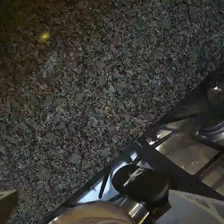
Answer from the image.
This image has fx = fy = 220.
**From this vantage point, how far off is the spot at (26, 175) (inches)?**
21.8 inches.

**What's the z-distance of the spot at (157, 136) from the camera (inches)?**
20.1 inches.

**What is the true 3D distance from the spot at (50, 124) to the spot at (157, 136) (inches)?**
10.4 inches.

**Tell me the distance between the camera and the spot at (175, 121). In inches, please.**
20.2 inches.

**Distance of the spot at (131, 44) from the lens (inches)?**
23.0 inches.

